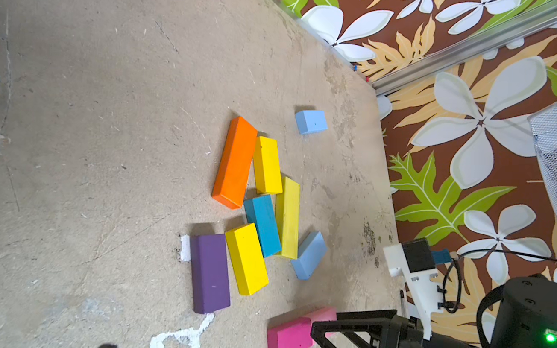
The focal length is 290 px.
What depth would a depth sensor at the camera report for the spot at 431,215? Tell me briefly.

I'd say 68.9 cm.

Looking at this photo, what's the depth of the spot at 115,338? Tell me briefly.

That's 18.1 cm.

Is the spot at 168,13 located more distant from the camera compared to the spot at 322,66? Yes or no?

no

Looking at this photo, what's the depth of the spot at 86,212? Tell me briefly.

It's about 18.7 cm away.

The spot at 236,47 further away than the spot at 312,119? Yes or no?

no

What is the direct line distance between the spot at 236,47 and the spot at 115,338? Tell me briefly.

Straight line: 30.3 cm.

